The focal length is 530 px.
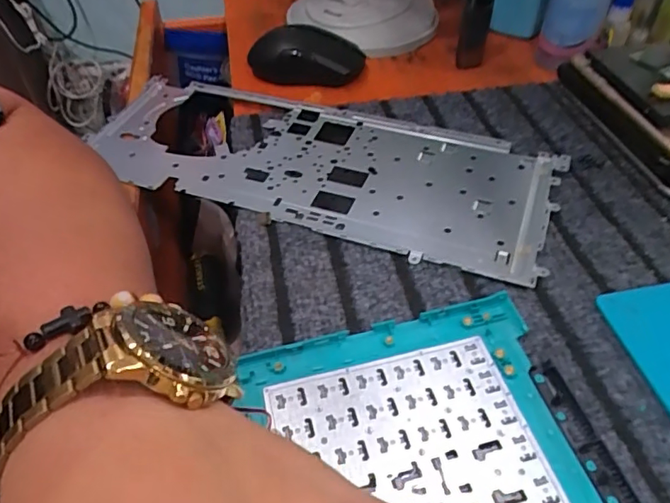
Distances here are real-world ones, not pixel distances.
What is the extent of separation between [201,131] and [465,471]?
1.777ft

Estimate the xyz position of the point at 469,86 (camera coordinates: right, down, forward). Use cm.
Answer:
(11.9, -14.6, 46.6)

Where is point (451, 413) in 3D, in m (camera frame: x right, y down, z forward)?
(0.052, 0.073, 0.238)

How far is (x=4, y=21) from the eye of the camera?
3.539ft

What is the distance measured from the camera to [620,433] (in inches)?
9.31

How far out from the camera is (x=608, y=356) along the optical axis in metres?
0.265

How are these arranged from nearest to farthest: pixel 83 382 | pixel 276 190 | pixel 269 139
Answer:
pixel 83 382
pixel 276 190
pixel 269 139

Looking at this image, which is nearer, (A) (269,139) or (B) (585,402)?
(B) (585,402)

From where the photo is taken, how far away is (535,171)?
35.8 cm

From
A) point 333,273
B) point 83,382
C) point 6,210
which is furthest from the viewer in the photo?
point 333,273

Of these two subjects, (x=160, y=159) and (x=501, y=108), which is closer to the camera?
(x=160, y=159)

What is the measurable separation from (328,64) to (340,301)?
0.266m

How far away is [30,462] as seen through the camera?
140mm

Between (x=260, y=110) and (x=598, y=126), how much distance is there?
270mm

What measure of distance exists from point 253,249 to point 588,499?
21.1 centimetres

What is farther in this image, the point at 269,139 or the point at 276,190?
the point at 269,139

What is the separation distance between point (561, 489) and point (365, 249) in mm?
160

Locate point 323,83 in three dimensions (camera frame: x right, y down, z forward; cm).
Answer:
(-1.1, -15.6, 49.2)

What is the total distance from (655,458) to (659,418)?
0.069 feet

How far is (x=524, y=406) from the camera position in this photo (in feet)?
0.789

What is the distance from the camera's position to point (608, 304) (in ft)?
0.930

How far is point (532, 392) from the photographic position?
246mm

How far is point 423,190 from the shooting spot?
35.1 cm
